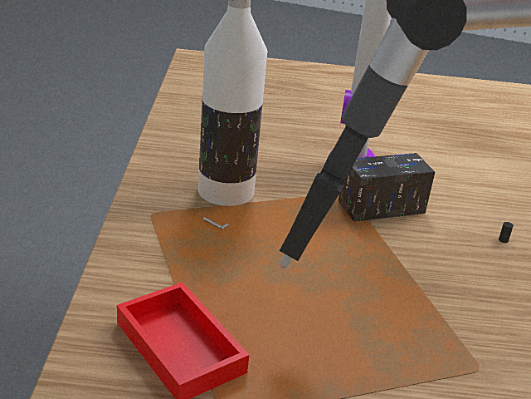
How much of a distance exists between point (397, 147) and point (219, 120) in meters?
0.418

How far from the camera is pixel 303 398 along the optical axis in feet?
2.696

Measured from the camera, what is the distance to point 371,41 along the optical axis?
44.76 inches

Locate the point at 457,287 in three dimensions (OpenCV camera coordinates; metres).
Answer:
(0.260, 0.119, 1.018)

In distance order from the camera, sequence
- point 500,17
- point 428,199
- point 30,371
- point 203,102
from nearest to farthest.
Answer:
point 500,17, point 203,102, point 428,199, point 30,371

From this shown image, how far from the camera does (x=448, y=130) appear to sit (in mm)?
1430

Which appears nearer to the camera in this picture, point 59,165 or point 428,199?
point 428,199

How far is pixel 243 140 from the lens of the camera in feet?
3.552

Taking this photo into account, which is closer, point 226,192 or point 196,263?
point 196,263

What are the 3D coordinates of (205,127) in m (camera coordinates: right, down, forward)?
(-0.087, -0.104, 1.088)

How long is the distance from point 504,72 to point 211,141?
2.992 m

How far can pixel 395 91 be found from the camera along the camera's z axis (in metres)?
0.725

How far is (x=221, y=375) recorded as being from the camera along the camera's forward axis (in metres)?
0.821

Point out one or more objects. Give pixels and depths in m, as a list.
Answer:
- box (387, 187): 1.115 m
- cap (505, 232): 1.110 m

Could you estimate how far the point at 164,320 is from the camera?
90.4 centimetres

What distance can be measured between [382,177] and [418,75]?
629 millimetres

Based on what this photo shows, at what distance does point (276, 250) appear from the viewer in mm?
1051

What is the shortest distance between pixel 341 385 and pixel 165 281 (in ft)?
0.890
